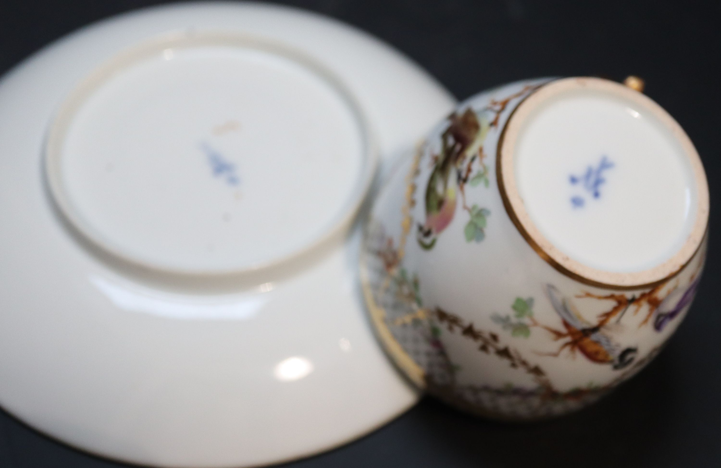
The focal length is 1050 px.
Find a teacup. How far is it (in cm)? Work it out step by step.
Pixel: (537, 245)
Edge pixels: (401, 369), (673, 121)
Apparent size = √((673 - 401)² + (369 - 121)²) = 368 px
Real size ≈ 7.6 cm
Distance from the camera = focal length × real size / apparent size = 1050 × 7.6 / 368 = 21.7 cm
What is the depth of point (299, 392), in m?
0.24
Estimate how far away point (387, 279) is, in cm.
24.0
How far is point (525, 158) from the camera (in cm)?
21.4
